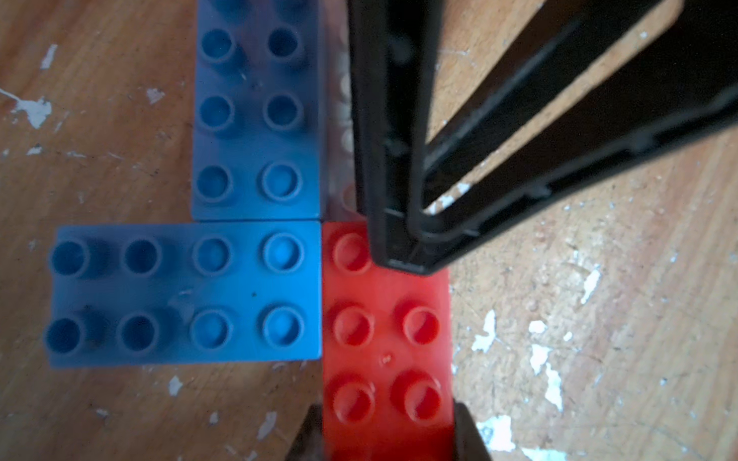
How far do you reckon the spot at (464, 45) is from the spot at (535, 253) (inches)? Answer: 3.1 inches.
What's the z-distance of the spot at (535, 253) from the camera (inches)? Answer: 4.7 inches.
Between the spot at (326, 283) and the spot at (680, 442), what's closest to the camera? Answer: The spot at (326, 283).
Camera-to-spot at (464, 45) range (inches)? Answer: 5.1 inches.
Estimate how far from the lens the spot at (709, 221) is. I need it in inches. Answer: 4.8 inches.
